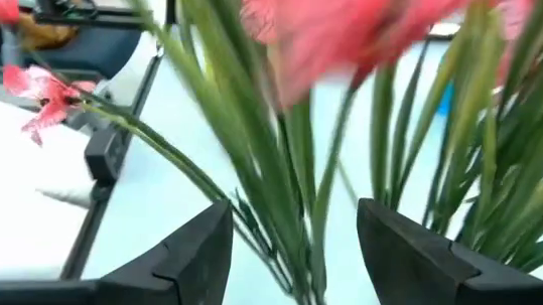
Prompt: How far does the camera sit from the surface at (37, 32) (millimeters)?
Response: 1228 millimeters

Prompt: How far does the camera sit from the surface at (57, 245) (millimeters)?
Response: 344 millimeters

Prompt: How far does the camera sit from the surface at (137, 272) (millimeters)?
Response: 59 millimeters

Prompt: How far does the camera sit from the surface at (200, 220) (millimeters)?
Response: 85 millimeters

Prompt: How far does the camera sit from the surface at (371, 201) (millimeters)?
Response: 102 millimeters

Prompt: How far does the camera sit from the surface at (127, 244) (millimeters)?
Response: 344 millimeters

